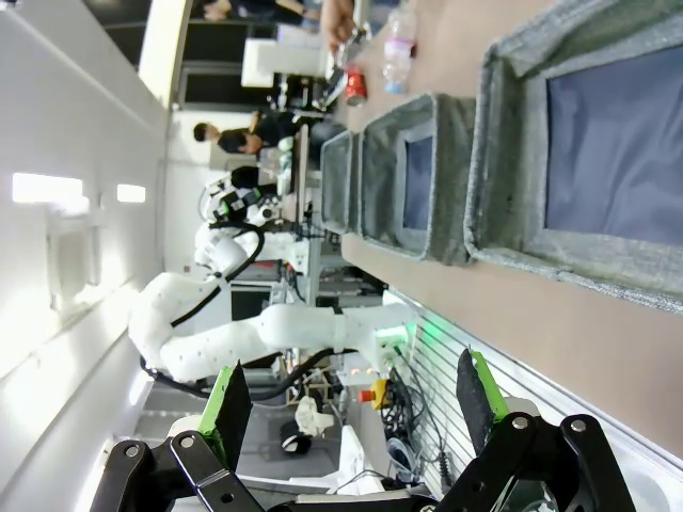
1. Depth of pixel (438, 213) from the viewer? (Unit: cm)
approx. 45 cm
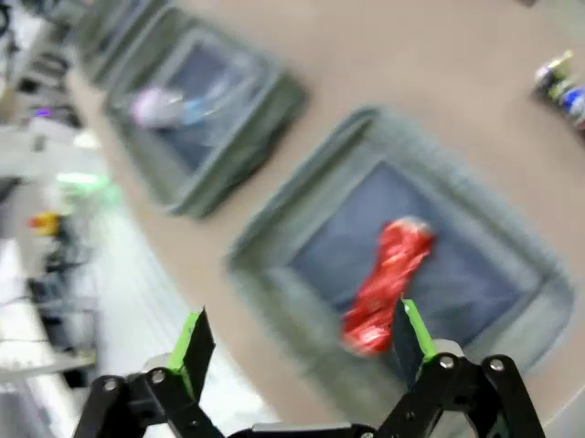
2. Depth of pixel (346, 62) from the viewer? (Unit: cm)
approx. 38 cm
